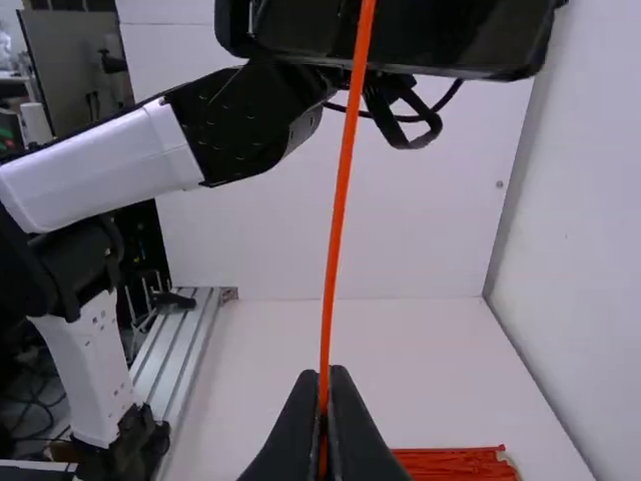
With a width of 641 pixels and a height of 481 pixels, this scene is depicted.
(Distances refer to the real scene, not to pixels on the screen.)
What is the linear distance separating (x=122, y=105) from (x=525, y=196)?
1.631 metres

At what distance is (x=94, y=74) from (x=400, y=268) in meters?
1.444

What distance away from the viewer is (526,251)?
0.841 m

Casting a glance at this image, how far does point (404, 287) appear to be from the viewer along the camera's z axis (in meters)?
0.980

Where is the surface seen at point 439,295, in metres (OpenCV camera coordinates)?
(0.298, 0.127, 0.997)

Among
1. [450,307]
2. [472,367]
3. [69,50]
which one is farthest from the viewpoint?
[69,50]

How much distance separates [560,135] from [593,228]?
7.71 inches

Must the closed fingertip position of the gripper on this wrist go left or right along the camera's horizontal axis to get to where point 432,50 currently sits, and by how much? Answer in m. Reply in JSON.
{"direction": "right", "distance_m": 0.028}

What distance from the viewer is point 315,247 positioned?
2.995 feet

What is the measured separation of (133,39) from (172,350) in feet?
1.919

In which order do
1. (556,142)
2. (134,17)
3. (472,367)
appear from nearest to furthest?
1. (134,17)
2. (556,142)
3. (472,367)

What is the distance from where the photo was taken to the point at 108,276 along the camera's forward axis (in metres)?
0.375

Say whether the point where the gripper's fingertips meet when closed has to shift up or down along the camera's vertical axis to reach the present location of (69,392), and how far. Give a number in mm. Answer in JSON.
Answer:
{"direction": "down", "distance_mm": 118}

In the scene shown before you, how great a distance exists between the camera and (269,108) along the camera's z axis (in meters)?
0.197

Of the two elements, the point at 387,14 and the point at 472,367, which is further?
the point at 472,367

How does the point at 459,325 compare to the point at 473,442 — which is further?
the point at 459,325

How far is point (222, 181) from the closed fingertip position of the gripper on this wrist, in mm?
161

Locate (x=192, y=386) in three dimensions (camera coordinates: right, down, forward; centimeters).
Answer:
(-24.1, 26.4, 73.2)

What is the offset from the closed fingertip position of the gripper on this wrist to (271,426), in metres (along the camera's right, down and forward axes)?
(-0.087, 0.278, 0.580)

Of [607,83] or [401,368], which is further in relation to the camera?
[401,368]

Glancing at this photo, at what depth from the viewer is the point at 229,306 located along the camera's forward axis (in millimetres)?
955

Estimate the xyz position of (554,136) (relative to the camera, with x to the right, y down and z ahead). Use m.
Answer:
(0.445, -0.207, 0.744)

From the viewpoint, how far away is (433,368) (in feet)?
2.610

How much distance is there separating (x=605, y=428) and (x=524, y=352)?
23.6cm

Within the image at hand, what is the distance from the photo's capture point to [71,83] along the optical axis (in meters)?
1.429

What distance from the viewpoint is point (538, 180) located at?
0.799 metres

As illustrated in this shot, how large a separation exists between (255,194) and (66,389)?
52.6 centimetres
